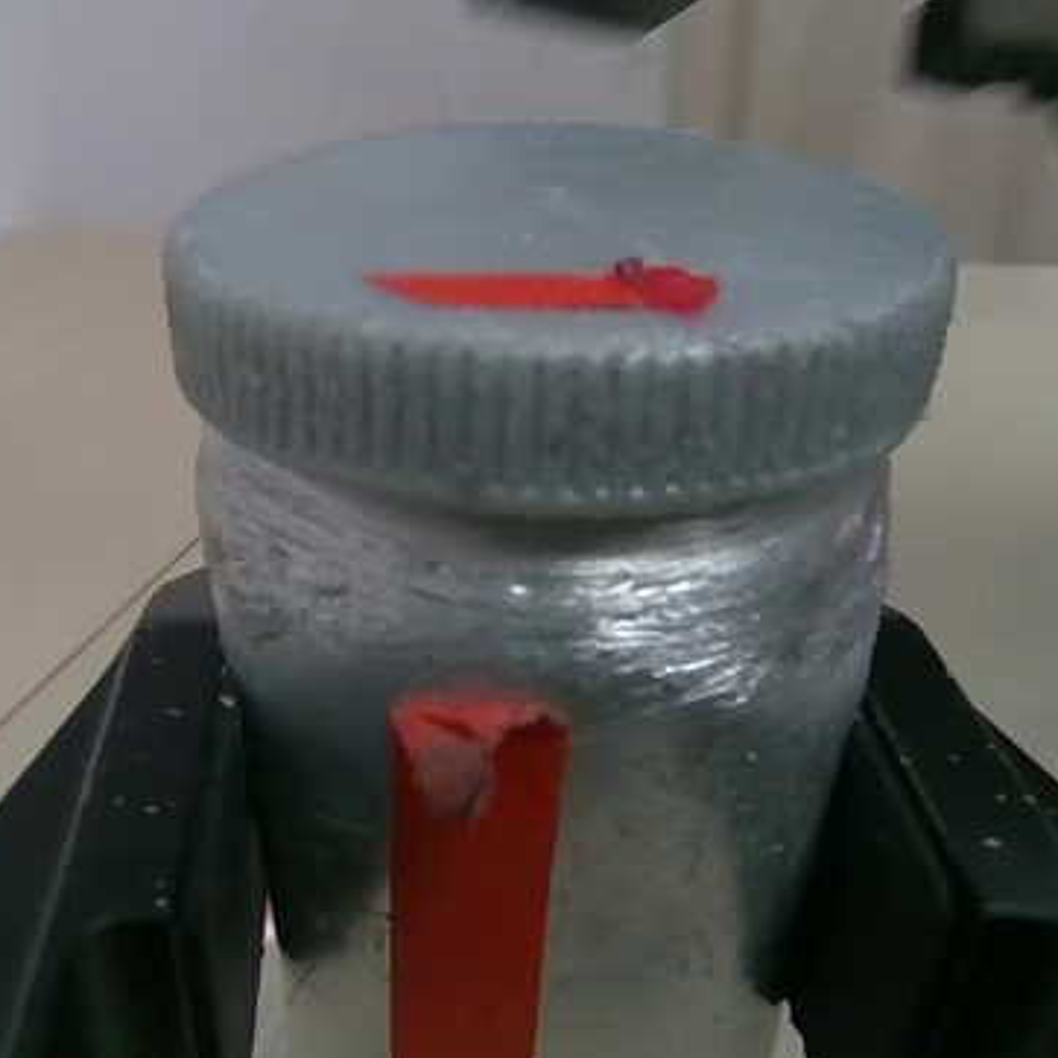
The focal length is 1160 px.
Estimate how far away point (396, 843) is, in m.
0.064
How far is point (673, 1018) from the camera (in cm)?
7.1
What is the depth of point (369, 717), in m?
0.063
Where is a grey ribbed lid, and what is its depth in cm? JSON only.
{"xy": [778, 390], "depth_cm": 5.4}
